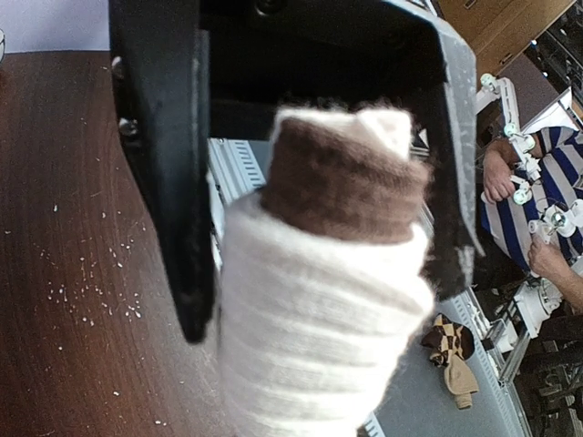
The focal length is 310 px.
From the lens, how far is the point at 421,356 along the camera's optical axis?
46.6 centimetres

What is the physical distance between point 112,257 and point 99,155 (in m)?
0.15

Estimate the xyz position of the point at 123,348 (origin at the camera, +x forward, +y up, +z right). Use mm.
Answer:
(265, -124, -182)

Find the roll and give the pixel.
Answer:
(328, 301)

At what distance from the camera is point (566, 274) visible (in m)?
0.65

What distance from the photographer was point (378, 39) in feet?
0.26

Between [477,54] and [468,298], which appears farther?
[477,54]

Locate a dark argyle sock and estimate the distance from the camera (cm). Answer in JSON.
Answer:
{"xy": [451, 350], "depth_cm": 47.8}

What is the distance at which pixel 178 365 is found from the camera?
287mm

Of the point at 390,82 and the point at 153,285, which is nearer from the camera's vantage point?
the point at 390,82

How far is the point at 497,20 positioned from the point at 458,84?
9.478 feet

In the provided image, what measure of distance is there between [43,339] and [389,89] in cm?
35.2

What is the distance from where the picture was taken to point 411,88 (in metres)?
0.09

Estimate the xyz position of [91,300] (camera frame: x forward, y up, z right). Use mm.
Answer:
(269, -77, -221)

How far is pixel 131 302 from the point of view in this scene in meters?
0.29

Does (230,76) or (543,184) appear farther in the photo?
(543,184)

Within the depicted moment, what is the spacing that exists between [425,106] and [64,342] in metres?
0.35

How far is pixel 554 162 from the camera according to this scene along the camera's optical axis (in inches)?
28.54

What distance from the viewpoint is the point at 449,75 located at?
0.236ft
